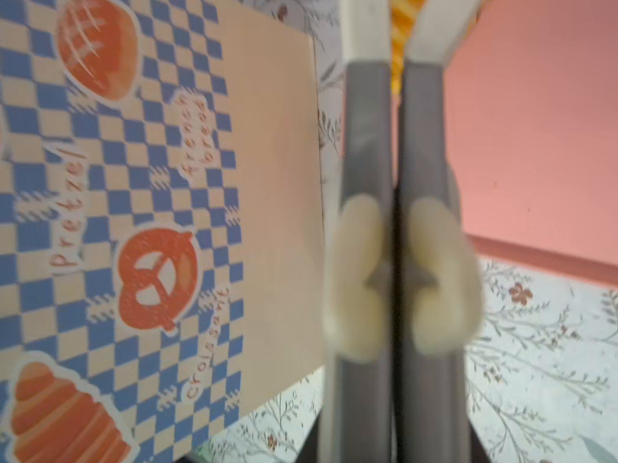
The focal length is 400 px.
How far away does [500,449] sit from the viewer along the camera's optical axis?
0.260m

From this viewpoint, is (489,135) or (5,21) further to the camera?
(489,135)

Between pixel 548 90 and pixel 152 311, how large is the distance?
251 mm

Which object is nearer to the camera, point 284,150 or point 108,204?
point 108,204

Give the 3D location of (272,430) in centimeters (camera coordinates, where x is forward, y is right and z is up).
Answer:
(45.2, -3.1, -19.1)

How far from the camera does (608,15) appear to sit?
178 millimetres

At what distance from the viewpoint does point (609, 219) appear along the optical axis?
0.626ft

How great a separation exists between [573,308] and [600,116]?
0.346ft

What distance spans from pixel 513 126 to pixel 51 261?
0.813 ft

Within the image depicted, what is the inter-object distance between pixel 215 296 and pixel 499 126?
205 mm

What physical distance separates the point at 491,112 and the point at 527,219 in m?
0.068

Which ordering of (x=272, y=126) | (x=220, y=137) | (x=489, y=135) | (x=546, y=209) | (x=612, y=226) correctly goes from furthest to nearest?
(x=272, y=126)
(x=220, y=137)
(x=489, y=135)
(x=546, y=209)
(x=612, y=226)

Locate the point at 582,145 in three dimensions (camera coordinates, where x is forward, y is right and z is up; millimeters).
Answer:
(196, 154, 45)

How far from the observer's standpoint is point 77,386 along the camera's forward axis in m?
0.215

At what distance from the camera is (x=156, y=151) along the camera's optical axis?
9.57 inches

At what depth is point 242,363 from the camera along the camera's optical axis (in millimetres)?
287

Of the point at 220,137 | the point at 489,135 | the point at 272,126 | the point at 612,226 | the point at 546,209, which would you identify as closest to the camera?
the point at 612,226

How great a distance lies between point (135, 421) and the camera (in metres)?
0.235

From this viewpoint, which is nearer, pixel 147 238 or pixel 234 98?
pixel 147 238

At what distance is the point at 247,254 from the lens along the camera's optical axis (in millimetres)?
292

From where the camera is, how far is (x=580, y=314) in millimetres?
211

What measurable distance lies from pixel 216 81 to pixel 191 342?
154 mm

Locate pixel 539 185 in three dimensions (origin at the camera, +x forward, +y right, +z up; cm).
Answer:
(21.7, 13.9, 2.6)
